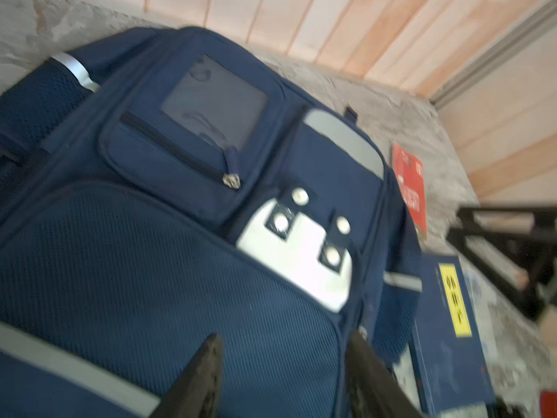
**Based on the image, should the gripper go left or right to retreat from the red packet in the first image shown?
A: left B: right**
A

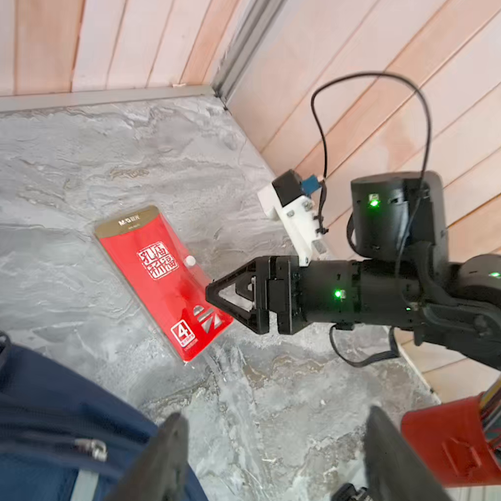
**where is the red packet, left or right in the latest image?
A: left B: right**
A

